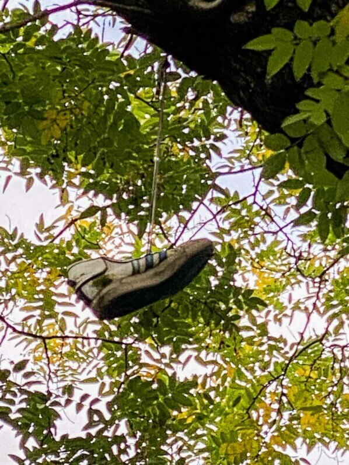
Q: In the real world, how wide is the shoe at x=136, y=278? I need it in metres.
A: 0.09
Q: Between the hanging string at x=158, y=147 and the shoe at x=136, y=278, how far is it? I need it in metres.
A: 0.31
Q: 0.02 m: is the hanging string at x=158, y=147 wider than that? Return a boolean.
A: false
Q: Estimate the actual length of the shoe at x=136, y=278. I need it in metres.
A: 0.26
